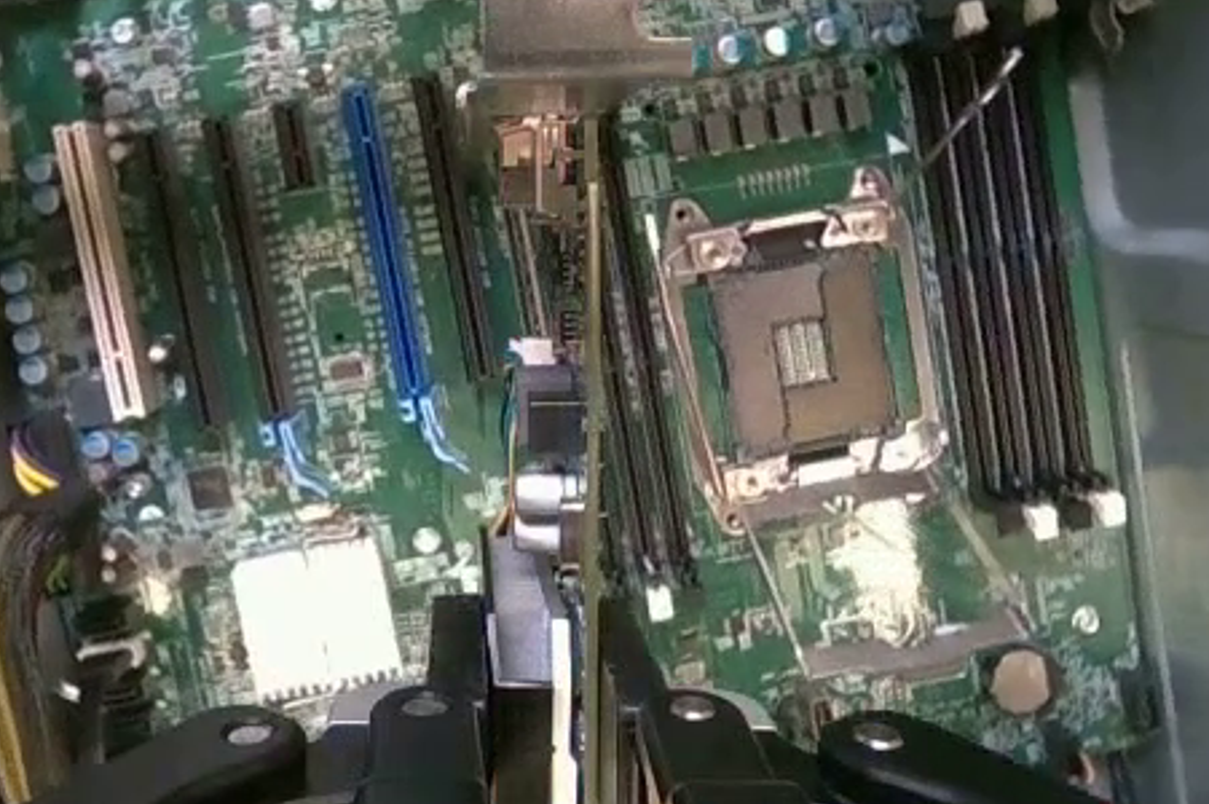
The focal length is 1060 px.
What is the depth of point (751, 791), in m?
0.088
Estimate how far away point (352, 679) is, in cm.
31.9
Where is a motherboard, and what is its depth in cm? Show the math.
Location: (304, 298)
Edges: (64, 414), (1083, 248)
Apparent size = √((1083 - 64)² + (414 - 248)²) = 1032 px
Real size ≈ 30.7 cm
Distance from the camera = focal length · real size / apparent size = 1060 · 30.7 / 1032 = 31.5 cm
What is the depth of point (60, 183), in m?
0.306
